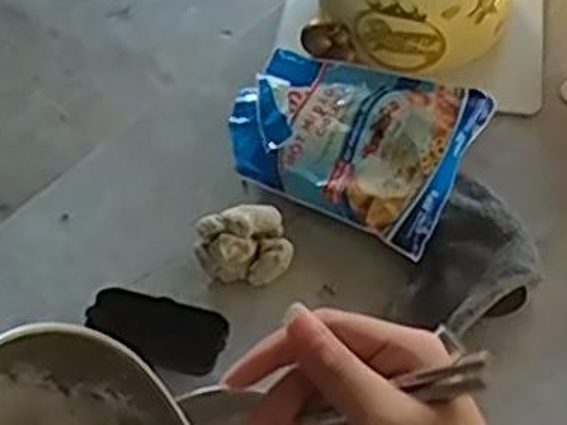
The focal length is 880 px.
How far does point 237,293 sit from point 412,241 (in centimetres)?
15.1

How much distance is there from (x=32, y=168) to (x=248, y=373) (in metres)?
1.38

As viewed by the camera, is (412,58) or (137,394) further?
(412,58)

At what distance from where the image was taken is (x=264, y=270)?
0.73 metres

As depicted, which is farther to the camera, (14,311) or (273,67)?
(273,67)

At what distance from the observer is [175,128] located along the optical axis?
83.6cm

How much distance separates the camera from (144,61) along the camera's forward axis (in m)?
1.80

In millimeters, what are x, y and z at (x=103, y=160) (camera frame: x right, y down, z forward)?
(-166, -49, 820)

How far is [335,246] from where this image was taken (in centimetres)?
74.0

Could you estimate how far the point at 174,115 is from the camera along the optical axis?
0.85m

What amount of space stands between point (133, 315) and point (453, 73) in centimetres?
37.6

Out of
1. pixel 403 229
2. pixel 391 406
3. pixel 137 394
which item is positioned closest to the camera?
pixel 391 406

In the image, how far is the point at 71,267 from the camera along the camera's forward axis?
76.2cm

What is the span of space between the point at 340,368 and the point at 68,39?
1.64 metres

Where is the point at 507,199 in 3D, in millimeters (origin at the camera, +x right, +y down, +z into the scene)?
(194, -11, 752)

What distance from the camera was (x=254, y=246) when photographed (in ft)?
2.36

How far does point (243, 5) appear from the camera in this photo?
1828mm

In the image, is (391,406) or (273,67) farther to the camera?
(273,67)

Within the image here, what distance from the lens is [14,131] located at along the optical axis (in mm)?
1678

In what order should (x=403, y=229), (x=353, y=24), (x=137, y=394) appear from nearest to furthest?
(x=137, y=394) < (x=403, y=229) < (x=353, y=24)

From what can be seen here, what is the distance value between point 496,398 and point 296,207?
0.748 feet

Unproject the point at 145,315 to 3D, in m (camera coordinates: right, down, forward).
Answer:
(-0.108, 0.081, 0.702)

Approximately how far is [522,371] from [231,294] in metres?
0.24
